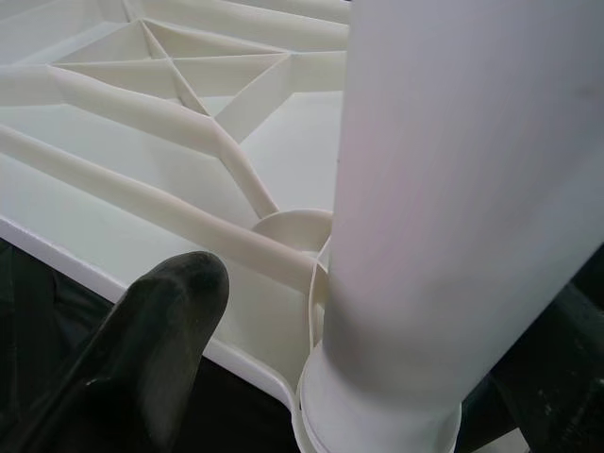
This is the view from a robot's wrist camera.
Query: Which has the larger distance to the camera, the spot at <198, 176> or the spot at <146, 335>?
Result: The spot at <198, 176>.
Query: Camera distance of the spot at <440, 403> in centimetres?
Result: 7.6 cm.
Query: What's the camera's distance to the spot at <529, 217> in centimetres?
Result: 4.9 cm.
